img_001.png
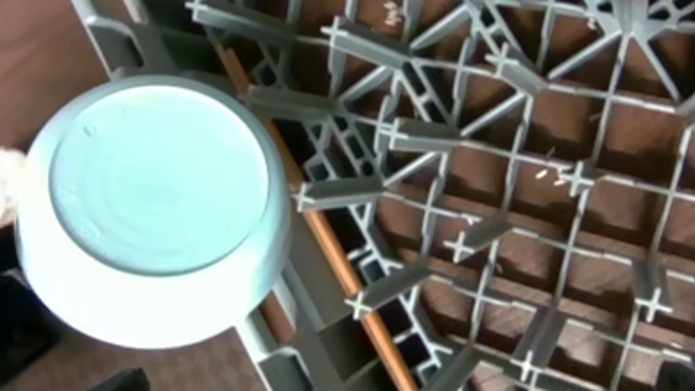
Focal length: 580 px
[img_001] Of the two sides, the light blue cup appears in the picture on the left.
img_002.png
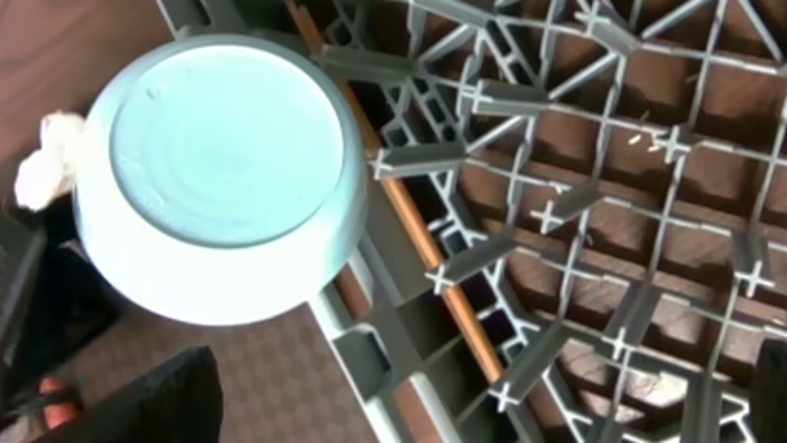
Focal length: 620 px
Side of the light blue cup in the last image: left.
